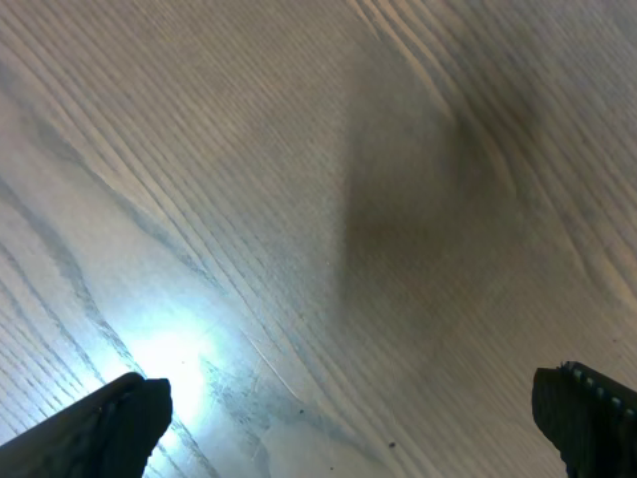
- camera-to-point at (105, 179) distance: 26.5 centimetres
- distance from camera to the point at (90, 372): 25.9 centimetres
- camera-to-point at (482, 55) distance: 28.0 centimetres
